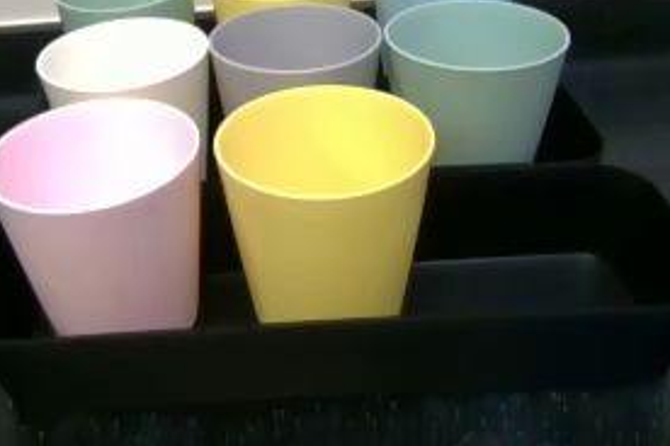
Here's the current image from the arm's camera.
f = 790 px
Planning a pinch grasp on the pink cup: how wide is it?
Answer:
66 millimetres.
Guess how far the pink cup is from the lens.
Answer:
242 millimetres.
